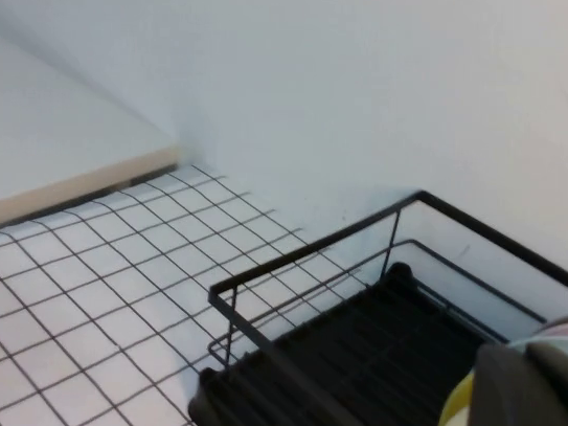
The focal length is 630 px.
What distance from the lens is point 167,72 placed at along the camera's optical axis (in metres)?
0.774

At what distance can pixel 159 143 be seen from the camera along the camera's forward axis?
0.794 m

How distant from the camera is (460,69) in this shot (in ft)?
1.718

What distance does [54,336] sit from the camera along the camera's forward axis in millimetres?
517

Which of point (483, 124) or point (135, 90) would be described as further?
point (135, 90)

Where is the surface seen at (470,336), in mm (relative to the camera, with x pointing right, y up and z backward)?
(167, -111, -579)

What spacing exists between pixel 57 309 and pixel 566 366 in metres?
0.509

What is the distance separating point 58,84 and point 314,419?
641 millimetres

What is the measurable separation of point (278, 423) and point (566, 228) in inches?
10.68

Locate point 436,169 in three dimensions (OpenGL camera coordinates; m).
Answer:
(0.136, 0.039, -0.570)

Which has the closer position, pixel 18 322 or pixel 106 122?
pixel 18 322

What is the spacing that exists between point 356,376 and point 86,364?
0.216 meters

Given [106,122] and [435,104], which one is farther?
[106,122]

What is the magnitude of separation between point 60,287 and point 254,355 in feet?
0.644

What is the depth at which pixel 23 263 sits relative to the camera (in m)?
0.589

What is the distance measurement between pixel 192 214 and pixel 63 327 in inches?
8.41

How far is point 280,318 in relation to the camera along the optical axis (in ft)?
1.898

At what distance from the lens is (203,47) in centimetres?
71.7

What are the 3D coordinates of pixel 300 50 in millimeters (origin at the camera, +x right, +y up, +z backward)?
(16, 160, -626)

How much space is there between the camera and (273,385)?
488 mm

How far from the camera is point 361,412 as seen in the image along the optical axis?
483 mm
